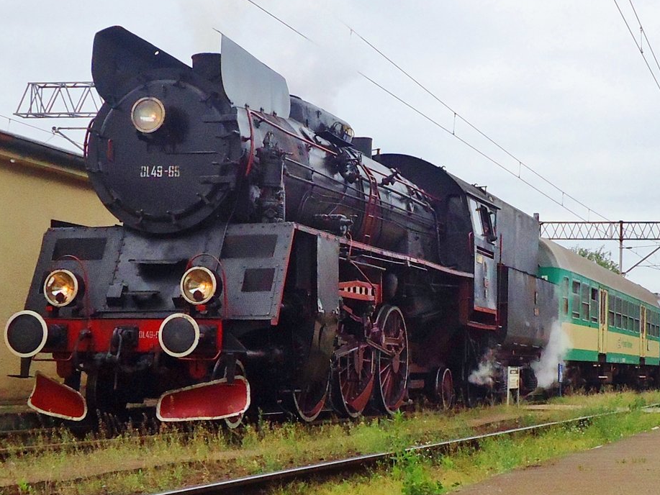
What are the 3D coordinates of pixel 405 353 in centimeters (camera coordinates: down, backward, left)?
(136, -1264, -97)

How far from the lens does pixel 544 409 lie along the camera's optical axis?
16.2 m

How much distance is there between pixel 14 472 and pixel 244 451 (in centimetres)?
210

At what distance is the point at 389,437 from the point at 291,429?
3.14 ft

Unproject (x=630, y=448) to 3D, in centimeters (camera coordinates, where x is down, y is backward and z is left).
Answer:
(199, -978, -297)

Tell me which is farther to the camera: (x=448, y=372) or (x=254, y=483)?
(x=448, y=372)

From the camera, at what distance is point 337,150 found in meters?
11.6

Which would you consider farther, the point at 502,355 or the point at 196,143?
the point at 502,355

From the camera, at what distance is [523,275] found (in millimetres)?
16226

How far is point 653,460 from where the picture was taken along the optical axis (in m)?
8.68

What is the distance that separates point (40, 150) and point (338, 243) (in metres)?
4.46

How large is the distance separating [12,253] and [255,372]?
4.10 meters

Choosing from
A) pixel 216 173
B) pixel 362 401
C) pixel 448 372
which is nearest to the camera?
pixel 216 173

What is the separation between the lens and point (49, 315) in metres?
9.56

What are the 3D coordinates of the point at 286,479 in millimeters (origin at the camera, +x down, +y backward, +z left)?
(1617, -6900, 301)

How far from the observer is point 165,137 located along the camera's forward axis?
9818mm

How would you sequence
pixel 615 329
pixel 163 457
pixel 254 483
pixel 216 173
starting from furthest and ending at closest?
pixel 615 329
pixel 216 173
pixel 163 457
pixel 254 483

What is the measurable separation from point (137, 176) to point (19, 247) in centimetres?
326

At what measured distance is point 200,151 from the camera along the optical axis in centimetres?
967

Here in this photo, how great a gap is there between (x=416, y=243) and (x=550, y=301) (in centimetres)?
560

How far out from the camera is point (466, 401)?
50.3 feet

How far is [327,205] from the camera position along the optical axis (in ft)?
36.0

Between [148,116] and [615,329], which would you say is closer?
[148,116]
